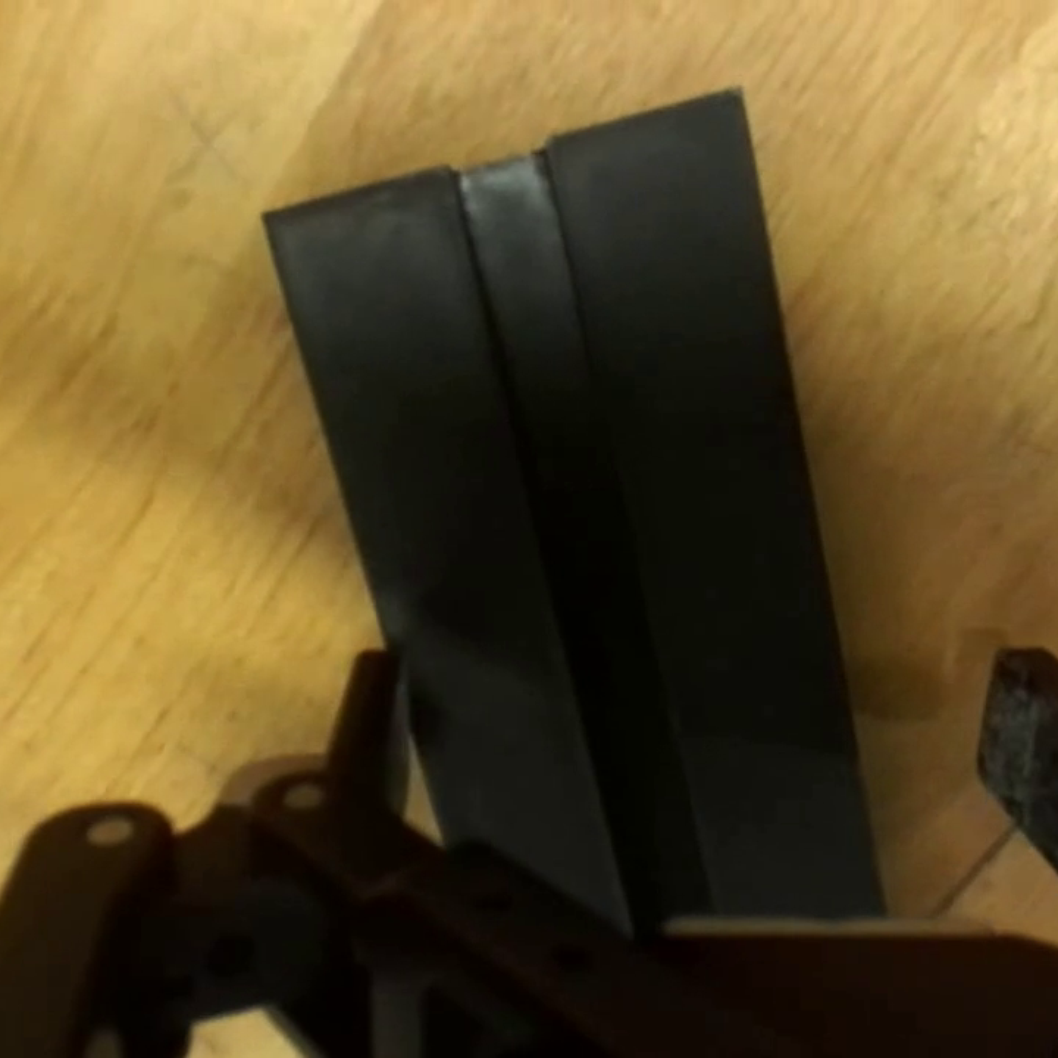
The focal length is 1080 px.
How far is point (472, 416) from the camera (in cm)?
14.7
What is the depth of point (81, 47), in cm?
15.0
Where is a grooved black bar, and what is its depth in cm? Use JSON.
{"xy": [372, 259], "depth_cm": 14.2}
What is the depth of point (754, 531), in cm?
15.2
